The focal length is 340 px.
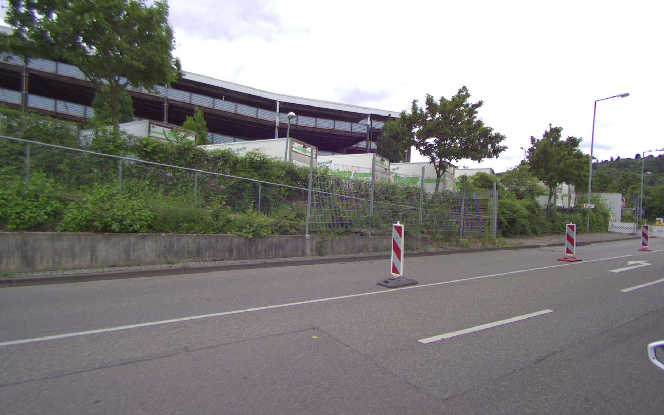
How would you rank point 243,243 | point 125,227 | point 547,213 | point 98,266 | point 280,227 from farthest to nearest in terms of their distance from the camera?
point 547,213, point 280,227, point 243,243, point 125,227, point 98,266

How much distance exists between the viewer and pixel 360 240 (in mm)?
11643

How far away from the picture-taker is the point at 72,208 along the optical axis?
24.9 ft

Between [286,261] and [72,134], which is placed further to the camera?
[72,134]

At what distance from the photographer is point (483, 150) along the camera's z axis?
55.7 feet

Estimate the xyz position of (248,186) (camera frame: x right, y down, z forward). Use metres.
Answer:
(-3.19, -0.84, 12.59)

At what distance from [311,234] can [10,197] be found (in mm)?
7075

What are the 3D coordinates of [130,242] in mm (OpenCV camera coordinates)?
(-4713, 716, 7852)

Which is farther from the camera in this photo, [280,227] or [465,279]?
[280,227]

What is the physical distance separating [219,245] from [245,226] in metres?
0.86

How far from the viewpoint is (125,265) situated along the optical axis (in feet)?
24.7

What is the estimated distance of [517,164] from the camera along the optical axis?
2397 centimetres

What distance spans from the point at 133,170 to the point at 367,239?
26.6 ft

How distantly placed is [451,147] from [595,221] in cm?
2466

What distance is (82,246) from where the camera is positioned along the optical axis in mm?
7382

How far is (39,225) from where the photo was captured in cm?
730

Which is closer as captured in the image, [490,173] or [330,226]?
[330,226]

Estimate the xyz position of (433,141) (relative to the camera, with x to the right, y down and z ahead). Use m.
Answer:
(5.74, -3.83, 19.83)

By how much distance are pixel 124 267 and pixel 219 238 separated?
2247 millimetres

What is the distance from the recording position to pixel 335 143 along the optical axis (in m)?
54.8

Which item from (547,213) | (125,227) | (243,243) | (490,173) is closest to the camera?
(125,227)

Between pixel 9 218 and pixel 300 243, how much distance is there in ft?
21.7

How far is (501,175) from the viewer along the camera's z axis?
24.9 m
